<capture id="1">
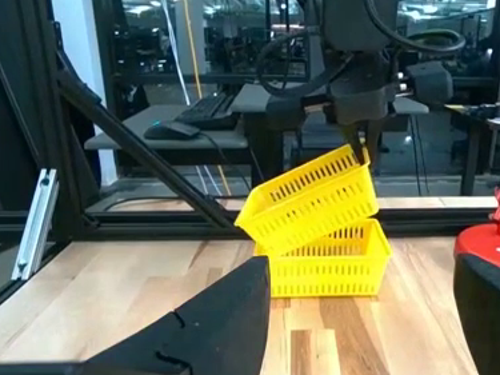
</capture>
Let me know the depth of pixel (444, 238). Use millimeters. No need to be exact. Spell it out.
Six hundred twenty millimetres.

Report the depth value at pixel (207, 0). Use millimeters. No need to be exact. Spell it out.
Three thousand four hundred sixty-five millimetres.

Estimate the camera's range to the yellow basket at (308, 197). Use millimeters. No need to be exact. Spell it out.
Four hundred forty-three millimetres.

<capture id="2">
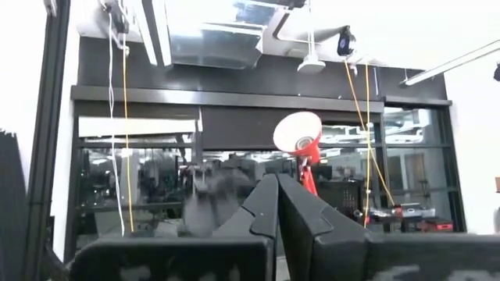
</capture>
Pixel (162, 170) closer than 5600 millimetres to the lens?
Yes.

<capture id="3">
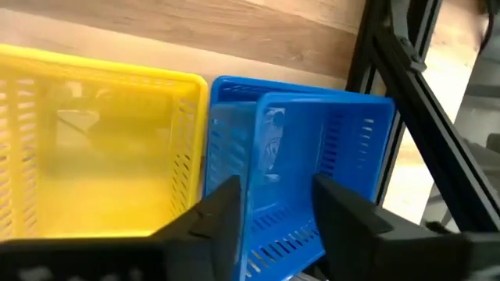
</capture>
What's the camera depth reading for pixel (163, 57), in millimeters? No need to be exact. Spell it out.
One hundred ninety-four millimetres.

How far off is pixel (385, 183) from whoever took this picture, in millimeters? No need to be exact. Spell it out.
Two hundred eighty-five millimetres.

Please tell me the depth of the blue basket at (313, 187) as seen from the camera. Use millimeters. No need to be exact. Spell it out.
One hundred two millimetres.

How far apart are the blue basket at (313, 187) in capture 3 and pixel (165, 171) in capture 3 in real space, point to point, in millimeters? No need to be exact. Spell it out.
One hundred fifty-four millimetres.

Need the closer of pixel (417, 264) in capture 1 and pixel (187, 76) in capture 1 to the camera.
Pixel (417, 264) in capture 1.

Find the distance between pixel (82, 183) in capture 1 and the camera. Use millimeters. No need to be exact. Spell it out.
Six hundred eighty-two millimetres.

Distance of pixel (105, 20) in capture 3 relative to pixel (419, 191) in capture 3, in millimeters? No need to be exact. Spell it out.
Four hundred three millimetres.

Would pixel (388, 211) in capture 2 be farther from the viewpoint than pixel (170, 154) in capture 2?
No.

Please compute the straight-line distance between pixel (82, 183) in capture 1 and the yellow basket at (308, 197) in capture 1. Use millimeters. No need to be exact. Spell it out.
Three hundred eighty-six millimetres.

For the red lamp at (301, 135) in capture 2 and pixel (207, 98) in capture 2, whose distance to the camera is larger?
Pixel (207, 98) in capture 2.

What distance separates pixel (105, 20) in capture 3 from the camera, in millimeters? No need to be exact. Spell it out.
One hundred seventy-four millimetres.

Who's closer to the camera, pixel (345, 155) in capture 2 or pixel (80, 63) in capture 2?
Pixel (80, 63) in capture 2.

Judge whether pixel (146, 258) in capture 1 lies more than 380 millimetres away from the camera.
Yes.

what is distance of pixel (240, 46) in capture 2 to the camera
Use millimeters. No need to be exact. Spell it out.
Three thousand two hundred forty-one millimetres.

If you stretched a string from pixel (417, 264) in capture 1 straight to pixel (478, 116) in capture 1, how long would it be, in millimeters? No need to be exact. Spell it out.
Two thousand two hundred eleven millimetres.

